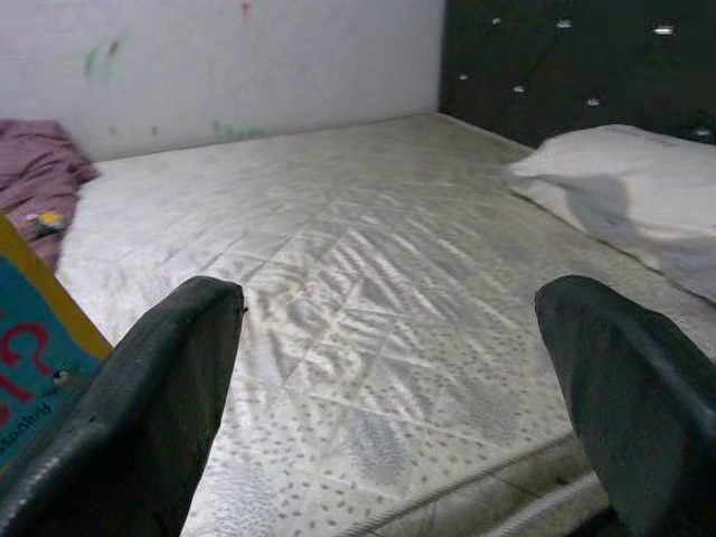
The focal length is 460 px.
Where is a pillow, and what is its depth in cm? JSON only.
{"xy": [634, 187], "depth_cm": 84.1}
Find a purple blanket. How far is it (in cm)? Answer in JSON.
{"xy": [43, 167], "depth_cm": 114.3}
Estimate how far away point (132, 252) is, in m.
0.903
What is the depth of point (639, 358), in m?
0.070
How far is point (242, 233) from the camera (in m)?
0.960
